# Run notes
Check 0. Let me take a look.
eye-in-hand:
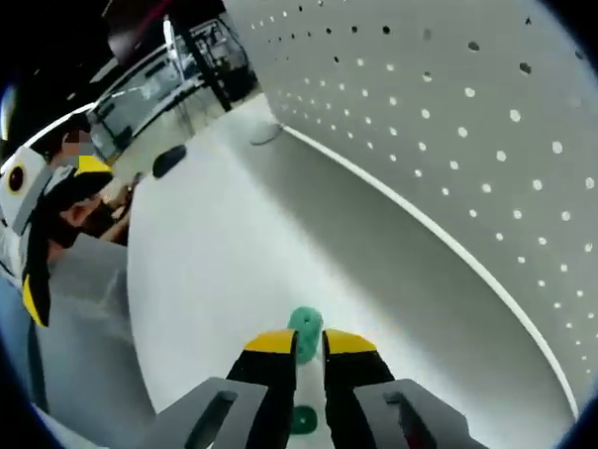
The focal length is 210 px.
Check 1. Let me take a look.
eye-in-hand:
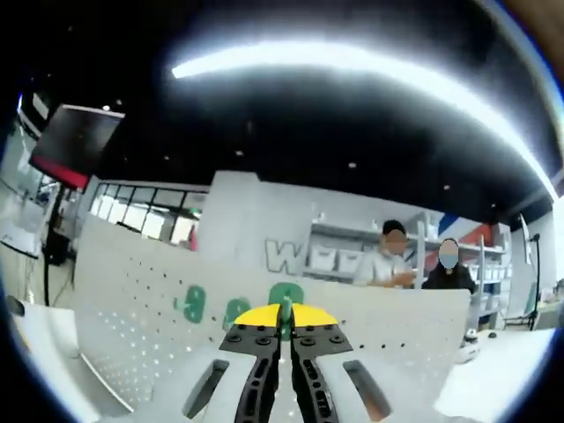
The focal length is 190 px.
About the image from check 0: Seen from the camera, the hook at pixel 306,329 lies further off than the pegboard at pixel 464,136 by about 61mm.
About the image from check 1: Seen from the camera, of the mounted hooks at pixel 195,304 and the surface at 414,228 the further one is the surface at 414,228.
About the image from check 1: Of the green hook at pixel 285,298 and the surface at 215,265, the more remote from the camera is the surface at 215,265.
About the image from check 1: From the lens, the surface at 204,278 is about 180mm away.
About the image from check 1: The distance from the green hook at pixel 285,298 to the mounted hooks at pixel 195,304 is 116mm.
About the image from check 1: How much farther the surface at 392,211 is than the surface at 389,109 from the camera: 1202mm.
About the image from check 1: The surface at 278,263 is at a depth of 2607mm.
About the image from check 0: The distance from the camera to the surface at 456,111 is 75mm.
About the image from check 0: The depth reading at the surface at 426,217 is 160mm.
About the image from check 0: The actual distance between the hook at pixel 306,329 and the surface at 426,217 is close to 138mm.
